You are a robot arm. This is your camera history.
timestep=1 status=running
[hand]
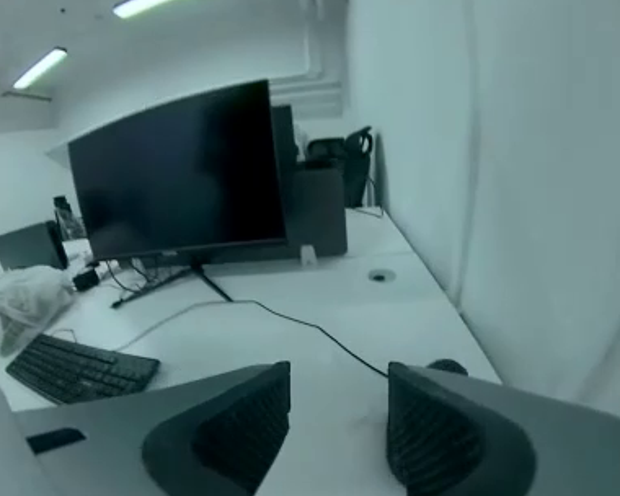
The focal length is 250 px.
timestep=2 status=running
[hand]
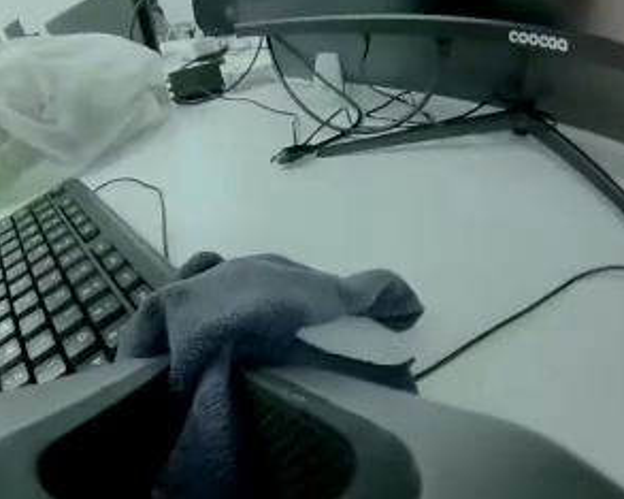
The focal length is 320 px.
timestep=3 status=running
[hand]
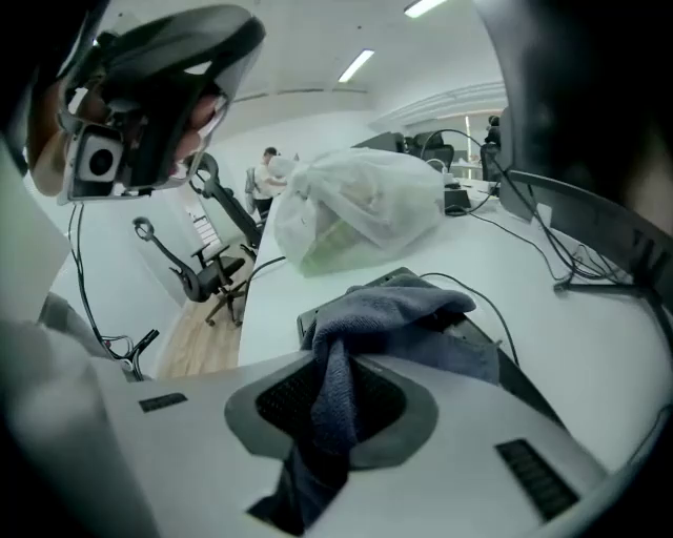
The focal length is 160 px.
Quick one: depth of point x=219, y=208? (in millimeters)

3012

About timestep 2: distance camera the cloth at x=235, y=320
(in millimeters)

103

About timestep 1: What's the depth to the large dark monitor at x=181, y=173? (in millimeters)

522

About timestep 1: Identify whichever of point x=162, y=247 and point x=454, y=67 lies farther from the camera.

point x=162, y=247

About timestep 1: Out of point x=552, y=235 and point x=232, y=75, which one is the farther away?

point x=232, y=75

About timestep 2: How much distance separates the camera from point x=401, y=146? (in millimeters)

310

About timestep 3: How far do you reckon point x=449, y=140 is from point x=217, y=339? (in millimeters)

4790

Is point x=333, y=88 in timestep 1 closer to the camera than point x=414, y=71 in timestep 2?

no

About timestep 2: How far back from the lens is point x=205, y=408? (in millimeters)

97

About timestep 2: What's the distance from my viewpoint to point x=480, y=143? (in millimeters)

307

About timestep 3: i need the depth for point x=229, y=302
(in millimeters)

1315

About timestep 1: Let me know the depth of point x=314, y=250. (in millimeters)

662

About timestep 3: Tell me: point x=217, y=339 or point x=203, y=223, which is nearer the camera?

point x=217, y=339

